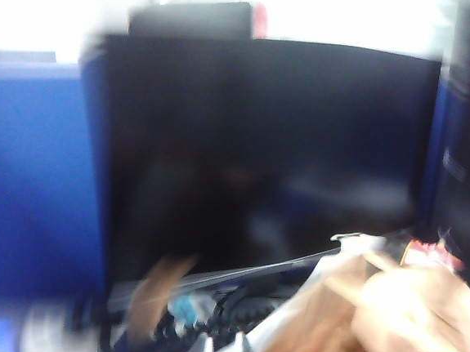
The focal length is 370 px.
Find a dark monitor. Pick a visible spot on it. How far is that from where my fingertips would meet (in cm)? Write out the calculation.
Where the fingertips would meet: pixel (223, 340), depth ≈ 9.5 cm
Dark monitor: pixel (255, 149), depth ≈ 52.9 cm
Ahead = object depth − fingertip depth = 52.9 − 9.5 = 43.4 cm
Right of the fingertips ≈ 0.3 cm
Down from the fingertips ≈ -9.8 cm
Distance = √(ahead² + right² + down²) = √(43.4² + 0.3² + (-9.8)²) = 44.5 cm
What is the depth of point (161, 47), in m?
0.431
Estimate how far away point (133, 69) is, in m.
0.423
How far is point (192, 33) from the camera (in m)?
0.444
